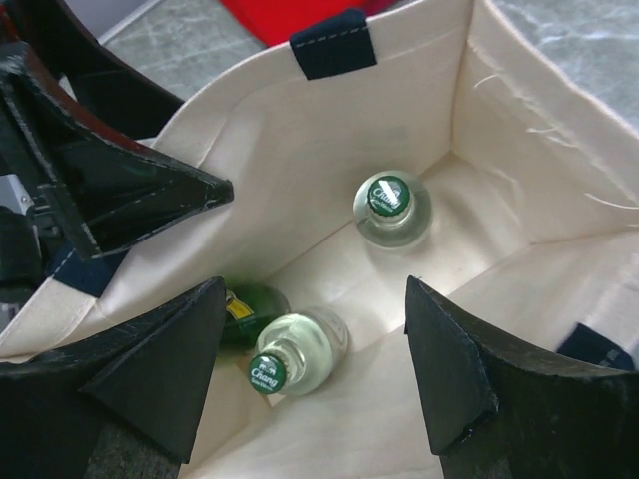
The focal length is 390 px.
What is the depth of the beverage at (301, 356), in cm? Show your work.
True size ≈ 6.4 cm
Edges: (264, 328), (327, 376)
Size in pixels = √((327 − 264)² + (376 − 328)²) = 79 px
Distance from the camera = focal length × true size ÷ size in pixels = 390 × 6.4 ÷ 79 = 31.6 cm
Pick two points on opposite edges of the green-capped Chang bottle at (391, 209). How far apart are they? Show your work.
True size ≈ 6.0 cm
Edges: (353, 209), (431, 209)
Size in pixels = 431 − 353 = 78 px
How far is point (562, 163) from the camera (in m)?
0.190
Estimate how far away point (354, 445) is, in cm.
21.5
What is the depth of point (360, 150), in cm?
29.9
